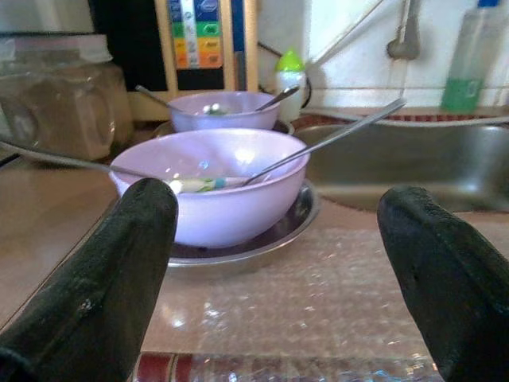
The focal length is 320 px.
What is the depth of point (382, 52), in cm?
60.4
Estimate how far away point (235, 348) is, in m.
0.174
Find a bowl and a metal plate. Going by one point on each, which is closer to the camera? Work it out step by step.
Bowl: at (241, 103), depth ≈ 46.9 cm
Metal plate: at (189, 262), depth ≈ 18.8 cm
Depths: 18.8 < 46.9
Closer: metal plate
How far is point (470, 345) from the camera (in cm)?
6.3
